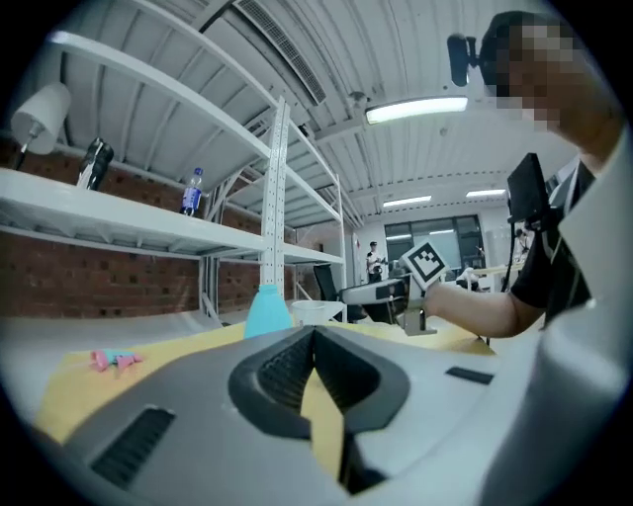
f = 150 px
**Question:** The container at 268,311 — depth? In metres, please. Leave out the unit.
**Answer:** 0.17

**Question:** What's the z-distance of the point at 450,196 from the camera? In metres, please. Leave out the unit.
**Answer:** 3.35

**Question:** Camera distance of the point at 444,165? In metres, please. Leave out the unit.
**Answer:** 2.23

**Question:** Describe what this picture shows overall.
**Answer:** A wide-angle view past a dark gripper shows a table with a yellow surface and a few small items, white metal shelves against a brick wall, and a person on the right in a bright room.

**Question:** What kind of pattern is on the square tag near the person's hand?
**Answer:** It has a black-and-white blocky pattern, like a fiducial marker.

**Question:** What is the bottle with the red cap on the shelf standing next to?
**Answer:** The bottle on the shelf has a blue cap, not a red one, and it stands to the right of a dark cylindrical object.

